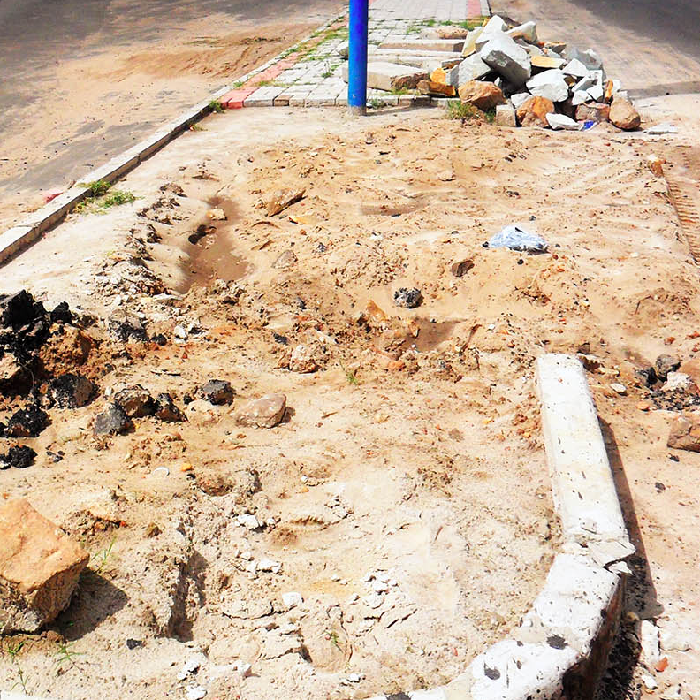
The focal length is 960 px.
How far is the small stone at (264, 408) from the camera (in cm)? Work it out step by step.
Edge pixels: (235, 414), (287, 410)
Physical size ≈ 19.6 cm
Apparent size = √((287 - 235)² + (414 - 410)²) = 52 px
Depth = focal length × physical size / apparent size = 960 × 19.6 / 52 = 361.8 cm
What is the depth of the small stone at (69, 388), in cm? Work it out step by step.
Edge pixels: (47, 391), (96, 391)
Physical size ≈ 18.8 cm
Apparent size = 96 - 47 = 49 px
Depth = focal length × physical size / apparent size = 960 × 18.8 / 49 = 368.3 cm
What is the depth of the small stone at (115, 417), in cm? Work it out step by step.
Edge pixels: (92, 426), (134, 426)
Physical size ≈ 15.0 cm
Apparent size = 134 - 92 = 42 px
Depth = focal length × physical size / apparent size = 960 × 15.0 / 42 = 342.9 cm
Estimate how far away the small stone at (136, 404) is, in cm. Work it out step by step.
Edge pixels: (113, 401), (155, 401)
Physical size ≈ 15.4 cm
Apparent size = 155 - 113 = 42 px
Depth = focal length × physical size / apparent size = 960 × 15.4 / 42 = 352.0 cm
